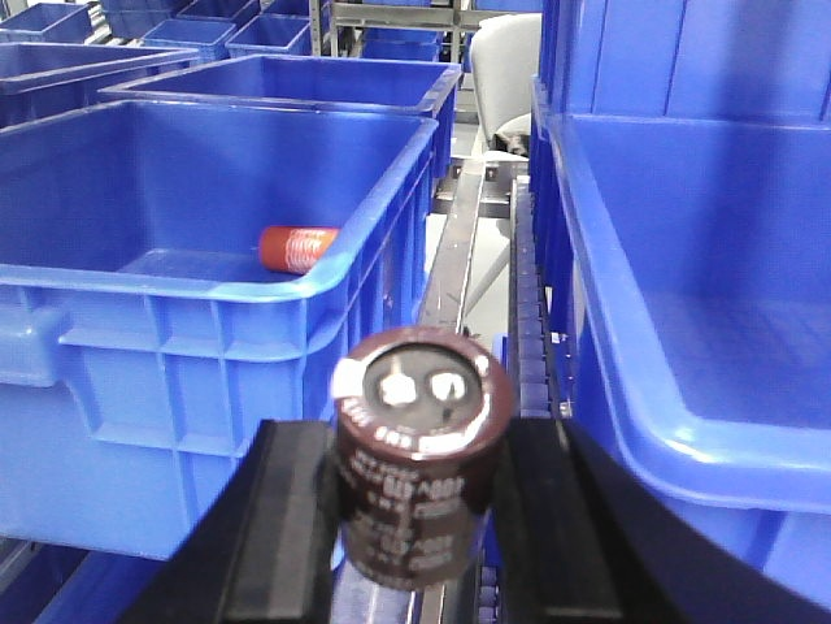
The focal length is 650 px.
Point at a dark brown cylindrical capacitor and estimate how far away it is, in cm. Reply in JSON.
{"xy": [420, 458], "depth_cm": 8.9}
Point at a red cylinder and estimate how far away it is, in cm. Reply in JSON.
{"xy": [296, 243], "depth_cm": 65.7}
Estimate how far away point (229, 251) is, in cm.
69.5
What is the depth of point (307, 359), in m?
0.260
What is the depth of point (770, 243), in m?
0.595
